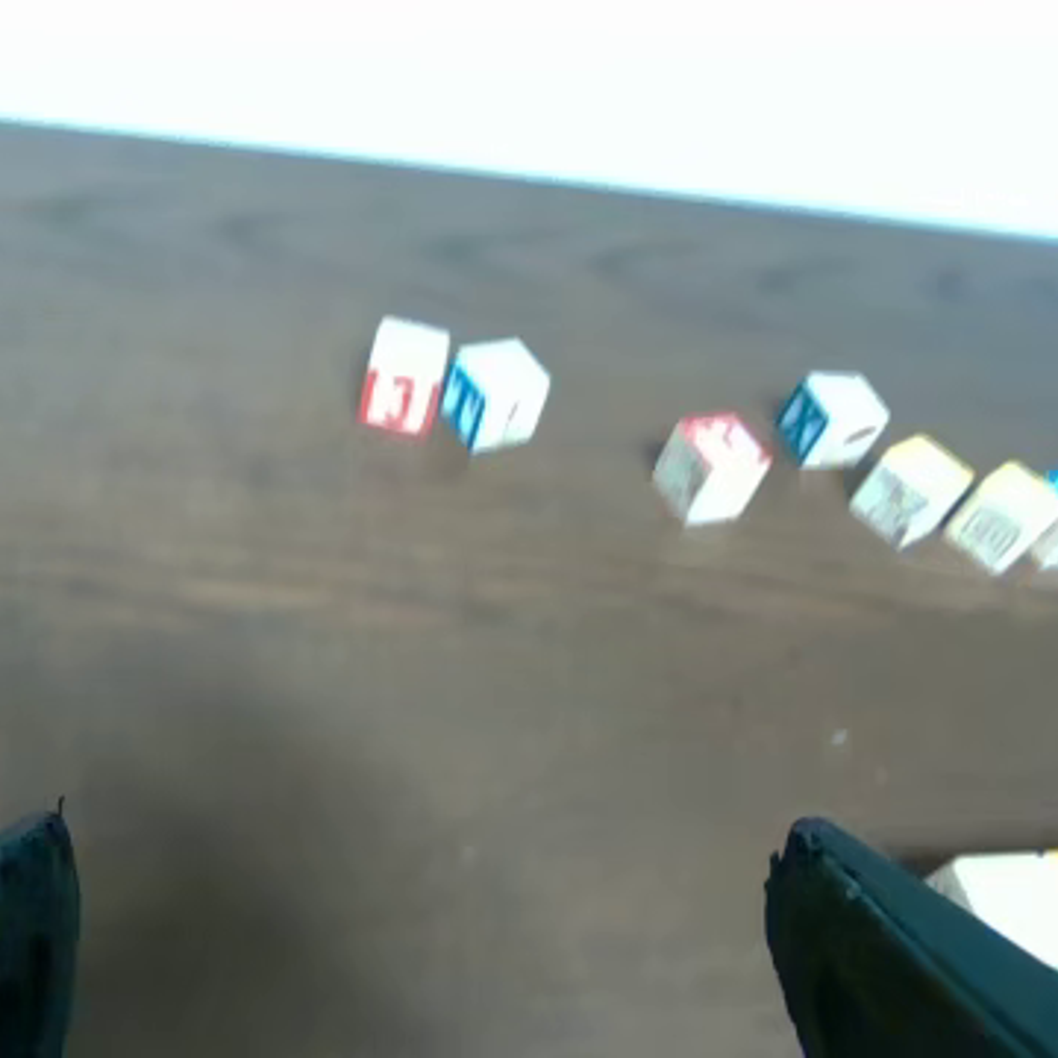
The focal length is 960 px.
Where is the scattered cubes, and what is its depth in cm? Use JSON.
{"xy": [715, 465], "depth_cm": 37.4}
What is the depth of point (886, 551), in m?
0.407
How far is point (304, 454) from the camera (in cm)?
37.5
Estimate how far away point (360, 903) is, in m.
0.257
